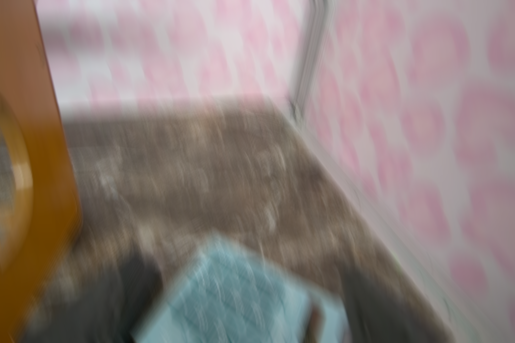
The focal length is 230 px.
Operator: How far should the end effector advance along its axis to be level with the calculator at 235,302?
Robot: 39 millimeters.
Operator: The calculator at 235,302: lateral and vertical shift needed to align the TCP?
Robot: Right by 2 millimeters and down by 82 millimeters.
